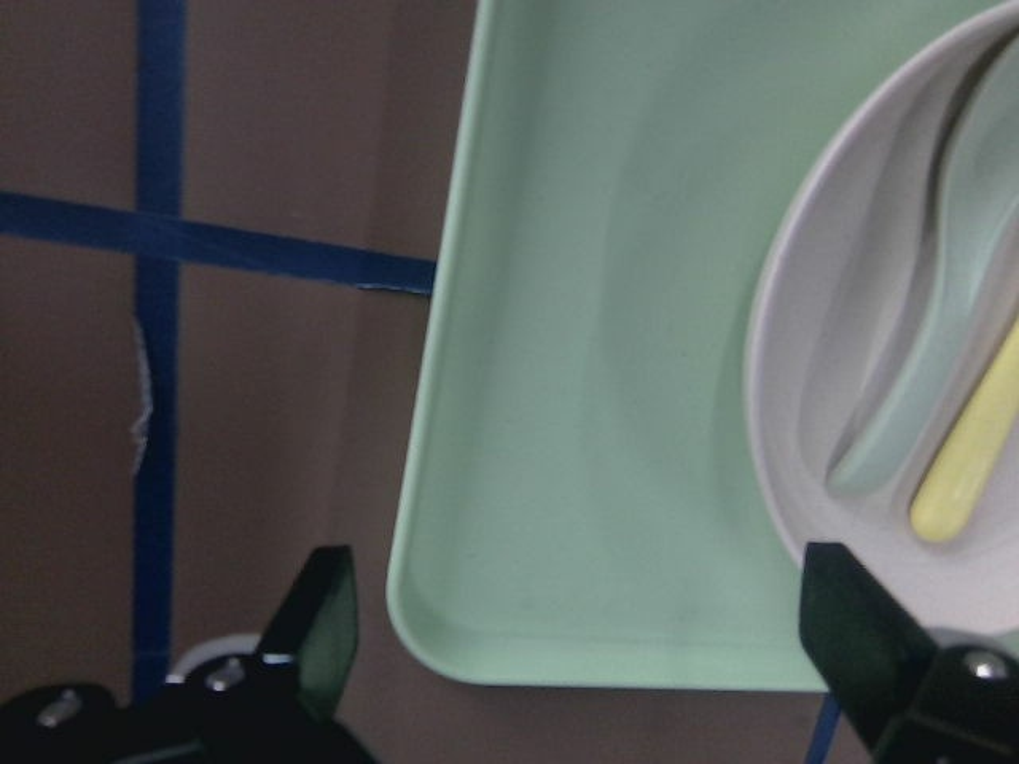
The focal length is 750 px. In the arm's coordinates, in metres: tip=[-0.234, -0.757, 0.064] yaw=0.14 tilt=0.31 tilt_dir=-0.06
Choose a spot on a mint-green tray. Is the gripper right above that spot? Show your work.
Mint-green tray: at (585, 540)
Going straight down, the gripper lands at: (505, 461)
Offset right in the image: about 0.025 m
Offset up in the image: about -0.030 m
Image right, in the arm's axes = (cos(yaw), sin(yaw)) = (cos(0.14), sin(0.14)) = (0.990, 0.140)
Image up, in the arm's axes = (-sin(yaw), cos(yaw)) = (-0.140, 0.990)
Move = offset right * image right + offset up * image up = 0.025 * (0.990, 0.140) + (-0.030) * (-0.140, 0.990) = (0.029, -0.026) m
Goal = tip + move = (-0.234, -0.757) + (0.029, -0.026) = (-0.205, -0.783) m
Distance to move = sqrt(0.029^2 + (-0.026)^2) = 0.039 m
Lined up (within 0.02 m)? 0.039 >= 0.02, so no
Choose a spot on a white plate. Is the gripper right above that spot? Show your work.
White plate: at (839, 301)
Going straight down, the gripper lands at: (505, 461)
Offset right in the image: about 0.103 m
Offset up in the image: about 0.041 m
Image right, in the arm's axes = (cos(yaw), sin(yaw)) = (cos(0.14), sin(0.14)) = (0.990, 0.140)
Image up, in the arm's axes = (-sin(yaw), cos(yaw)) = (-0.140, 0.990)
Move = offset right * image right + offset up * image up = 0.103 * (0.990, 0.140) + 0.041 * (-0.140, 0.990) = (0.096, 0.055) m
Goal = tip + move = (-0.234, -0.757) + (0.096, 0.055) = (-0.138, -0.702) m
Distance to move = sqrt(0.096^2 + 0.055^2) = 0.111 m
Lined up (within 0.02 m)? 0.111 >= 0.02, so no
